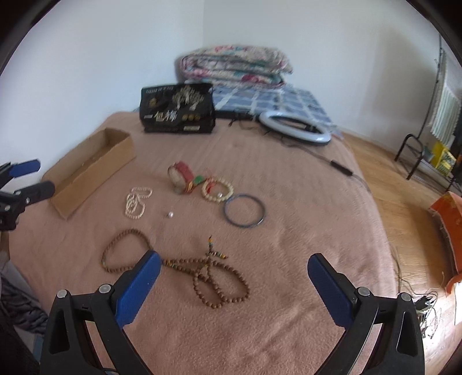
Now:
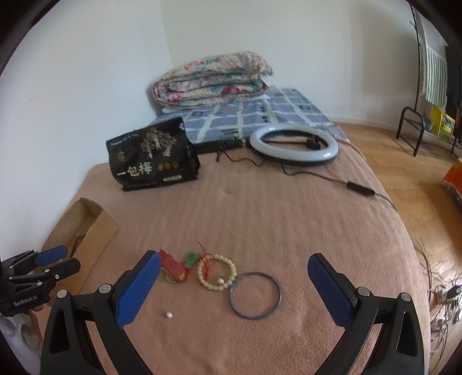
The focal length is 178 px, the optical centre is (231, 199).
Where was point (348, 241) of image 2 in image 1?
[324, 195]
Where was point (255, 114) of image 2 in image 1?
[267, 102]
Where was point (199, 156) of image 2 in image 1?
[216, 118]
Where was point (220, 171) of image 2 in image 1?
[231, 132]
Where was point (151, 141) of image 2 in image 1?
[182, 95]
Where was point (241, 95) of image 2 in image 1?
[259, 85]
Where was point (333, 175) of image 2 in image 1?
[320, 154]
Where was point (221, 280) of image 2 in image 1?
[220, 195]
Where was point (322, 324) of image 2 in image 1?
[296, 245]
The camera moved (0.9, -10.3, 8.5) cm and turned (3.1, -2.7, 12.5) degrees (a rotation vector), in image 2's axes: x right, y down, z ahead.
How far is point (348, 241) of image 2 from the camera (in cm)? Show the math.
Same point in image 1: (324, 195)
Lens distortion: too large to triangulate
Depth ≈ 24.3 cm
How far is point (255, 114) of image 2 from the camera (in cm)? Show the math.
Same point in image 1: (267, 102)
Lens distortion: too large to triangulate
Depth ≈ 75.5 cm
